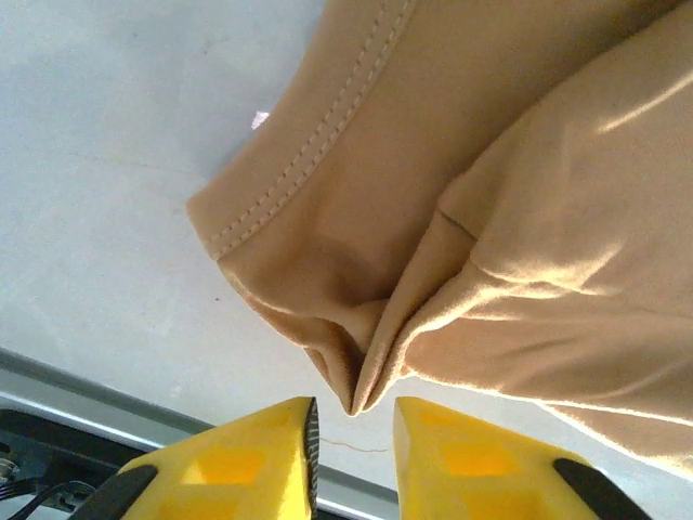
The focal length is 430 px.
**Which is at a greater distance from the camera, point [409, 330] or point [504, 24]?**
point [409, 330]

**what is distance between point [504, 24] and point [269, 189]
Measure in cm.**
5.5 cm

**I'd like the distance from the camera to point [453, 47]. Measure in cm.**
7.4 cm

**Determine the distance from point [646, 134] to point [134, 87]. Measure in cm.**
10.0 cm

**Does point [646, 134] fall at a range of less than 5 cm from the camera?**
no

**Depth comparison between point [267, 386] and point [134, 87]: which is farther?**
point [267, 386]

